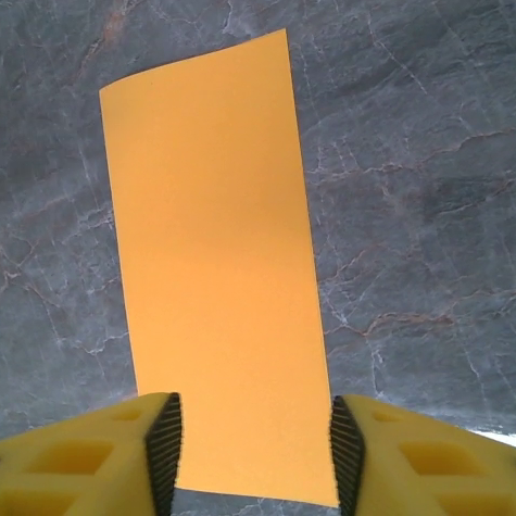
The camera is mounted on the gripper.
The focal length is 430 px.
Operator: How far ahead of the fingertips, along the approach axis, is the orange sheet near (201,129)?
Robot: approx. 117 mm
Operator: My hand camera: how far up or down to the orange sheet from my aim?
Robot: up 40 mm
